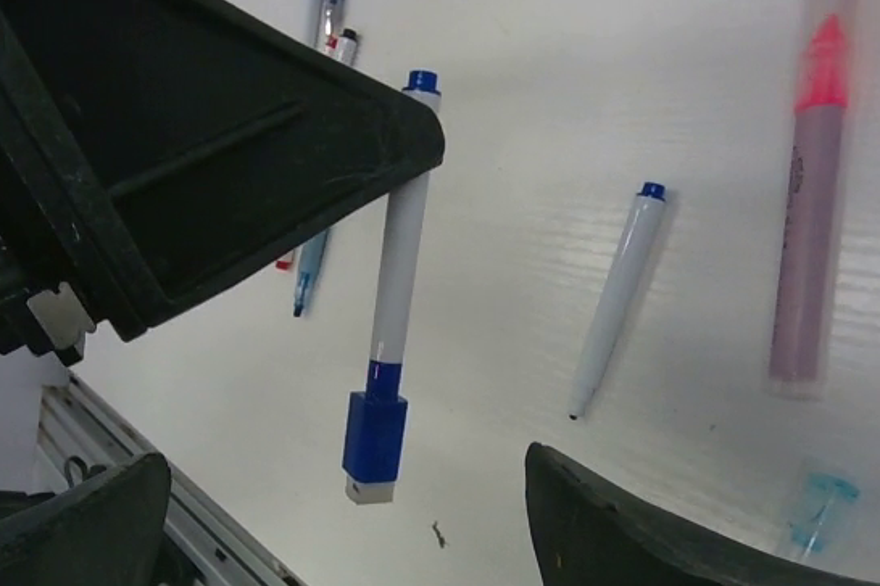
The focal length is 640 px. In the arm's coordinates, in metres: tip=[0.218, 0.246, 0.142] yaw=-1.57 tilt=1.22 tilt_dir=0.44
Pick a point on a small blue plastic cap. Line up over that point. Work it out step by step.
Small blue plastic cap: pixel (423, 79)
Spot straight below the gripper: (601, 462)
Gap right in the image ≈ 0.023 m, ignoring height (the point only appears left of the landing spot because of the viewpoint)
Gap up in the image ≈ 0.088 m
Image right, in the arm's axes = (cos(yaw), sin(yaw)) = (cos(-1.57), sin(-1.57)) = (0.001, -1.000)
Image up, in the arm's axes = (-sin(yaw), cos(yaw)) = (1.000, 0.001)
Move = gap right * image right + gap up * image up = 0.023 * (0.001, -1.000) + 0.088 * (1.000, 0.001) = (0.088, -0.023) m
Goal = tip + move = (0.218, 0.246) + (0.088, -0.023) = (0.306, 0.223) m
Distance to move = sqrt(0.088^2 + (-0.023)^2) = 0.091 m
Lined up to begin with (within 0.02 m)? 0.091 >= 0.02, so no
